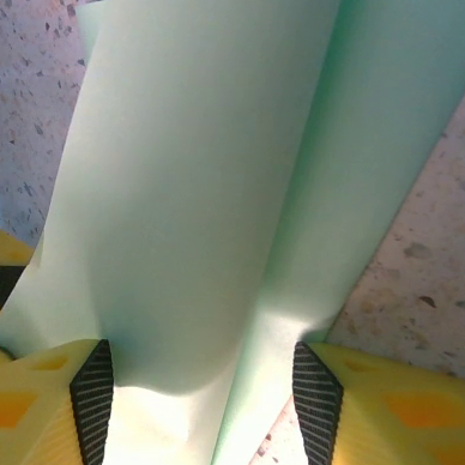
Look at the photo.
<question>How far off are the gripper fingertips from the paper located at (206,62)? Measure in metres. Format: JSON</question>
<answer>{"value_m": 0.058}</answer>
